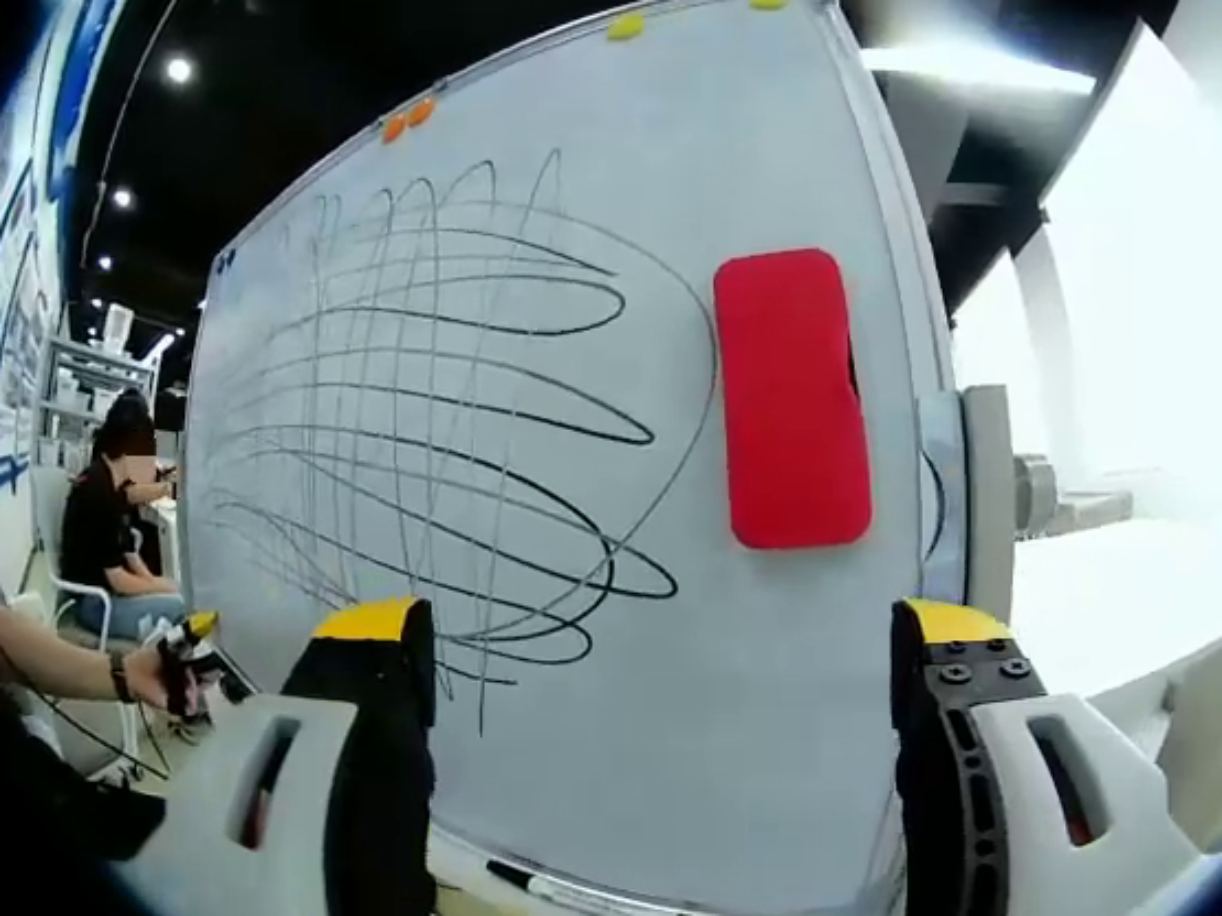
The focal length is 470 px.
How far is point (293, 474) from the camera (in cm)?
29.5
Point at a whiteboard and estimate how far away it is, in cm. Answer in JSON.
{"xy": [784, 703], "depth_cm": 16.0}
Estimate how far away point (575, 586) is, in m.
0.197
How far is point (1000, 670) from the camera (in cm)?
6.0
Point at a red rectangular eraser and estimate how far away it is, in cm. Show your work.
Position in the image: (793, 401)
Endpoints: (725, 404), (857, 394)
Apparent size = sqrt((857 - 725)^2 + (404 - 394)^2) = 132 px
True size ≈ 5.0 cm
Distance = focal length * true size / apparent size = 470 * 5.0 / 132 = 17.8 cm
